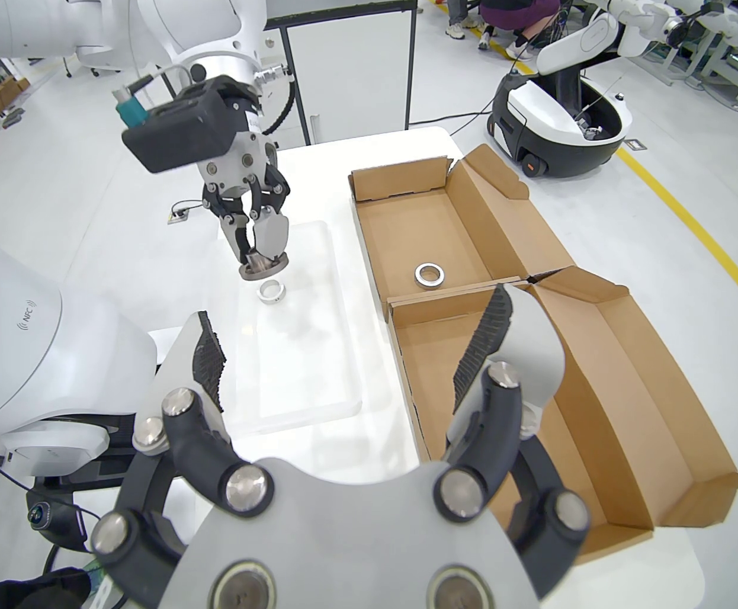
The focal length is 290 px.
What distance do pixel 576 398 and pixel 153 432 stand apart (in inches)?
17.52

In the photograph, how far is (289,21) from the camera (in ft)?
2.33

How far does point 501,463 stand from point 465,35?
13.122 feet

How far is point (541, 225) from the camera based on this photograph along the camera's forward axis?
0.68 m

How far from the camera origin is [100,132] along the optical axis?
2.09 m

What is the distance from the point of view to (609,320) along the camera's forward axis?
1.671 ft

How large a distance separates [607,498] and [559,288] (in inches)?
11.11

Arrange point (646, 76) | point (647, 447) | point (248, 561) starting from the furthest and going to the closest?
point (646, 76)
point (647, 447)
point (248, 561)

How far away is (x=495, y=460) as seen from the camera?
0.209ft

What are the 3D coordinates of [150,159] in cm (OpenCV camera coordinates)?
(-14.9, -9.8, 18.0)

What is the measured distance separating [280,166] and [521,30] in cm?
307.3

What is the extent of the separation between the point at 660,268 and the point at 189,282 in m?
2.28

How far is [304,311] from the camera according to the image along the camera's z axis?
1.598 feet

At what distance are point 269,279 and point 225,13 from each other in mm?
368

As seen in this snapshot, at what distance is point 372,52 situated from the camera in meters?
0.80

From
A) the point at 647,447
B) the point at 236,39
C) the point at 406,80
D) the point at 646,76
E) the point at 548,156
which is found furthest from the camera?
the point at 646,76

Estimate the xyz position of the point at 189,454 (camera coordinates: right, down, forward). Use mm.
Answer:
(-42, 35, 65)

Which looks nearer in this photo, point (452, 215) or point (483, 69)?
point (452, 215)

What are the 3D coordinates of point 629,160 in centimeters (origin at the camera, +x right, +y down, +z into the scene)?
(164.0, -90.0, 170.9)

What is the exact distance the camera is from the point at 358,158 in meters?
0.69

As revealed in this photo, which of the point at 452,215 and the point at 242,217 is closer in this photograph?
the point at 242,217

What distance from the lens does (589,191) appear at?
1.59 metres
